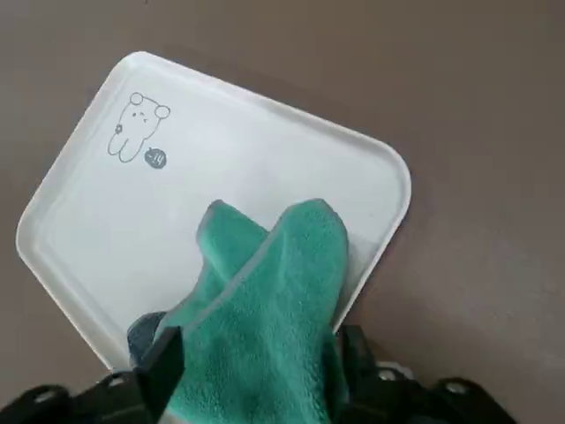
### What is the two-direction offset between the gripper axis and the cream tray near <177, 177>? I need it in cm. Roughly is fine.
left: 8 cm; up: 7 cm

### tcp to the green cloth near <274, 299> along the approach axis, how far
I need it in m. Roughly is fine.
about 0.01 m

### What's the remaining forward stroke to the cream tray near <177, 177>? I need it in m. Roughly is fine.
about 0.13 m

